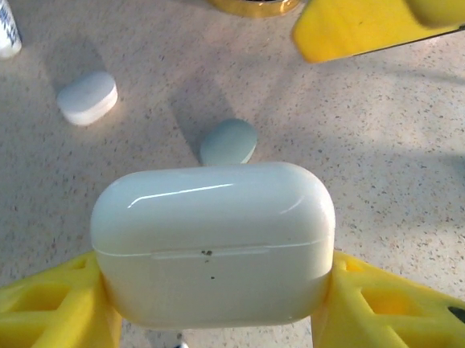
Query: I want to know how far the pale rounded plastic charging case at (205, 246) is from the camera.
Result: The camera is 68 millimetres from the pale rounded plastic charging case at (205, 246).
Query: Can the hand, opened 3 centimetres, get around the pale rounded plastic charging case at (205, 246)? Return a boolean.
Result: False
